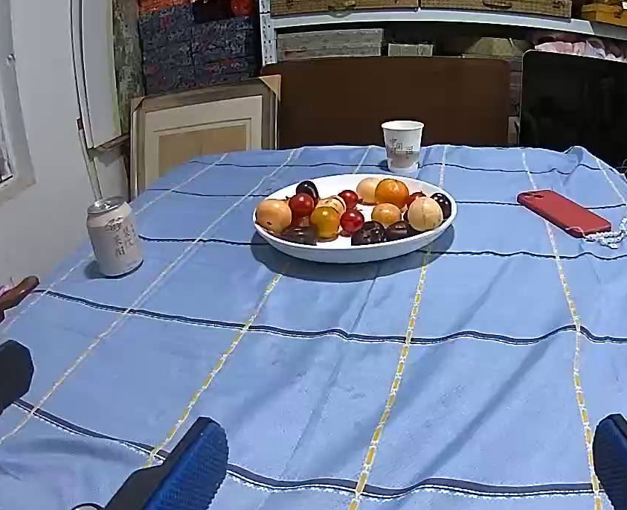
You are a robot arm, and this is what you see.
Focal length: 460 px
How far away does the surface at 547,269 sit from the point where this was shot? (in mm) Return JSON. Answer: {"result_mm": 458}
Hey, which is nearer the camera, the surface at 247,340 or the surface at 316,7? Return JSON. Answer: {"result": "surface at 247,340"}
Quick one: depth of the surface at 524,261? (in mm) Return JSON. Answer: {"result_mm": 478}
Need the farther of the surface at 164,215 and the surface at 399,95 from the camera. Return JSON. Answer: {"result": "surface at 399,95"}
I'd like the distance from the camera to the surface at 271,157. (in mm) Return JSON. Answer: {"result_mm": 944}
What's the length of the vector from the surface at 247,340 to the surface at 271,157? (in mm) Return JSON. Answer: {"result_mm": 600}
